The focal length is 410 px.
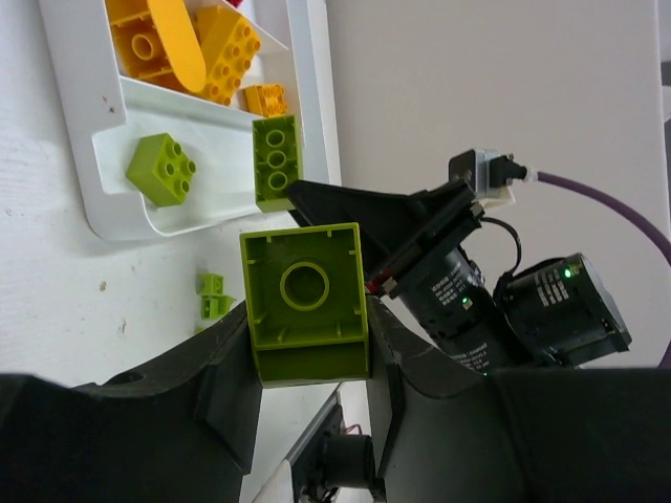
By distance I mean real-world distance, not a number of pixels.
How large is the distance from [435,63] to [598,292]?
0.622 metres

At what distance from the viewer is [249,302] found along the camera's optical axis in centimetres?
11.3

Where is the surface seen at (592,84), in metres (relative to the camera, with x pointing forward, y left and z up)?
(0.685, -0.431, 0.292)

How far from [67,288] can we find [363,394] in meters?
0.663

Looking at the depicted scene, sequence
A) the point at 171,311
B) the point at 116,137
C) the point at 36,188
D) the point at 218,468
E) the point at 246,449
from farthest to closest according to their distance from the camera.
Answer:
1. the point at 171,311
2. the point at 116,137
3. the point at 36,188
4. the point at 246,449
5. the point at 218,468

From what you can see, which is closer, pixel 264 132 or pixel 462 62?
pixel 264 132

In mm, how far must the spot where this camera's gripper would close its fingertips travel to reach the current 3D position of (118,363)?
144

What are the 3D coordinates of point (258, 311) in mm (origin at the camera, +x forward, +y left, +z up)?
(121, 23, -16)

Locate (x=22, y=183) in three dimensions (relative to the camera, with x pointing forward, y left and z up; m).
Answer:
(0.180, 0.140, 0.033)

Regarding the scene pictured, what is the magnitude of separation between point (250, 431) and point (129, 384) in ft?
0.151

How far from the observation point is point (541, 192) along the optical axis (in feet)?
2.358

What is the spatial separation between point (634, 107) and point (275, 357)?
80.4 centimetres

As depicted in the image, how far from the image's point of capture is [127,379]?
72mm

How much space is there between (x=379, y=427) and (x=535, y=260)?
722 mm

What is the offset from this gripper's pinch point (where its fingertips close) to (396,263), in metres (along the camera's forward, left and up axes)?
(0.122, -0.045, 0.012)

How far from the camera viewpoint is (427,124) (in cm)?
75.9

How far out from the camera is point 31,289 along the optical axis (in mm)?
181

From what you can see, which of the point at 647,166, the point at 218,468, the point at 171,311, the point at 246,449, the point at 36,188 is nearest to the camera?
the point at 218,468

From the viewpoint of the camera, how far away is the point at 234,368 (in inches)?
3.62

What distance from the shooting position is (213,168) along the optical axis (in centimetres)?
32.6

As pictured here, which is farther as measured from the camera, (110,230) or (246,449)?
(110,230)

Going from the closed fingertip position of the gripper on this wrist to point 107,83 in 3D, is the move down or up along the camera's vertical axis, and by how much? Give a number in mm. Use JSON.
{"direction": "up", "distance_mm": 98}

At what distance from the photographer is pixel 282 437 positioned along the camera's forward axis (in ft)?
1.393

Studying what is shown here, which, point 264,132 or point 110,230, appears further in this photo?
point 264,132

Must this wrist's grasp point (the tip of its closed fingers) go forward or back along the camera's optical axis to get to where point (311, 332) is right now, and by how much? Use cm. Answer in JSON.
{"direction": "back", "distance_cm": 3.1}

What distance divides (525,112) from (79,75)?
0.711 metres

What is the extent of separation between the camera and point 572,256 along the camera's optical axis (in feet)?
0.877
